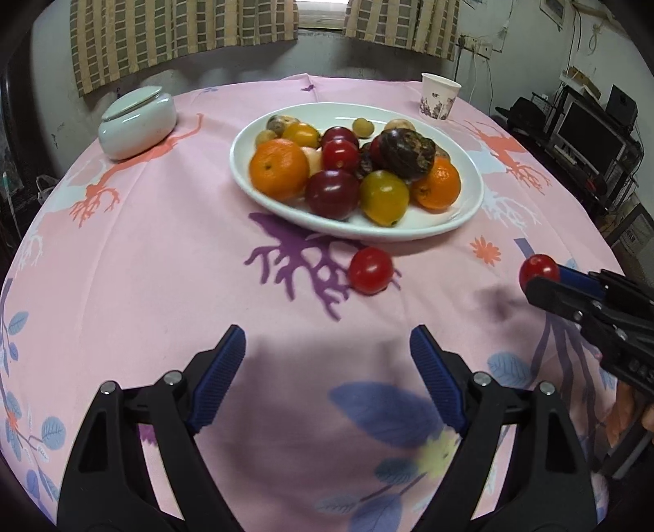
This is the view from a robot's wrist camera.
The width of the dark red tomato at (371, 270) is 2.8 centimeters.
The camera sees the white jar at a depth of 23.5 centimeters.
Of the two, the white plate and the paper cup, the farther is the paper cup.
